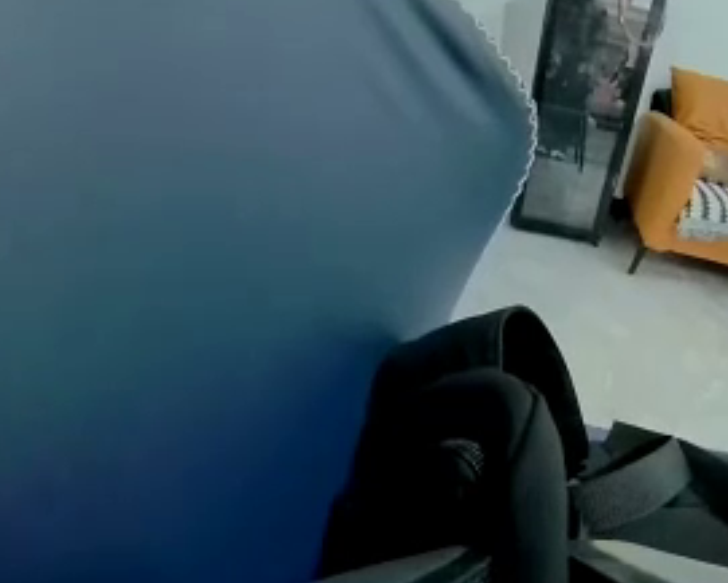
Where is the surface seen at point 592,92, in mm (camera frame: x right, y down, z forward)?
(700, -700, 1159)

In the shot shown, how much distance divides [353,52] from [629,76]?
54.54 inches

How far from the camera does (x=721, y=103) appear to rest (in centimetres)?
109.8

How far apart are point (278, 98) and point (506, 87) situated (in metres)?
0.134

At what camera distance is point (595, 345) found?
0.945 meters

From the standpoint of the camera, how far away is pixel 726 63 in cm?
109.4

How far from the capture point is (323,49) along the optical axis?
15.3cm

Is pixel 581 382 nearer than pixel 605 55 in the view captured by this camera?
Yes

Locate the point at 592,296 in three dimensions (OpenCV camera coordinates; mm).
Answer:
(693, 3, 1122)

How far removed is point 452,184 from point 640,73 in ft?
4.416

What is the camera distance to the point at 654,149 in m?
1.189

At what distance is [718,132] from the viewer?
3.625 feet

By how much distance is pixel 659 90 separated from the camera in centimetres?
128.3

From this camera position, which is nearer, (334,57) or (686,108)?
(334,57)

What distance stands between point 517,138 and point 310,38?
13.8cm

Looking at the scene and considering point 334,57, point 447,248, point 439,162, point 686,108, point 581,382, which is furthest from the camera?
point 686,108

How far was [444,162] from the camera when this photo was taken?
0.671 feet

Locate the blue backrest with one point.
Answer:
(14,251)

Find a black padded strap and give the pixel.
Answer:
(514, 452)
